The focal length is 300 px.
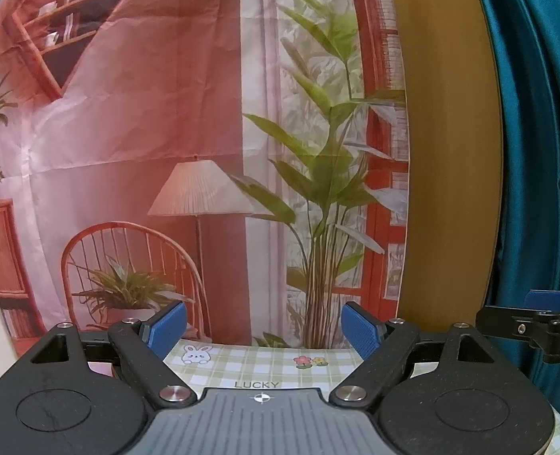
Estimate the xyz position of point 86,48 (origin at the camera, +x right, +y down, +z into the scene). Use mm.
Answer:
(-465, -448, 519)

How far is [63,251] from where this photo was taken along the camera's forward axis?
63.0 cm

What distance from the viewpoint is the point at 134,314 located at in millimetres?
724

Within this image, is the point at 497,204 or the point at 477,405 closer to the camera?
the point at 477,405

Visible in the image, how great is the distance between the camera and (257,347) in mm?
779

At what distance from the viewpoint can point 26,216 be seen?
0.59 metres

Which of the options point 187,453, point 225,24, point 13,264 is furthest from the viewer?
point 13,264

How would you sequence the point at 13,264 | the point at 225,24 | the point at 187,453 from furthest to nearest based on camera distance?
the point at 13,264 > the point at 225,24 > the point at 187,453

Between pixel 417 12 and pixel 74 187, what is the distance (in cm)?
102.2

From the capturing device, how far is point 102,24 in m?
0.51

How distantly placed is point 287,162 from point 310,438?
0.62 m

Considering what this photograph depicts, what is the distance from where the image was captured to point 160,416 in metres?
0.05

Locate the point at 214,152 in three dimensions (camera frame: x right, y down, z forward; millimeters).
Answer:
(-139, -162, 617)

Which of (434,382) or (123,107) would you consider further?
(123,107)

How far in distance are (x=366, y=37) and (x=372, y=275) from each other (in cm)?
58.4

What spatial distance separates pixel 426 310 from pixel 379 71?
2.094ft

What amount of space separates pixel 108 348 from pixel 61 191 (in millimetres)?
720

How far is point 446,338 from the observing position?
0.277ft

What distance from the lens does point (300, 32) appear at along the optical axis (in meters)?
0.57

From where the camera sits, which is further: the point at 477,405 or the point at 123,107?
the point at 123,107

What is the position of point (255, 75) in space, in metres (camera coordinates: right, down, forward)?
(-0.050, -0.330, 0.587)

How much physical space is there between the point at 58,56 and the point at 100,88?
19.3cm

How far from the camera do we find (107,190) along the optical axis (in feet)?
2.00
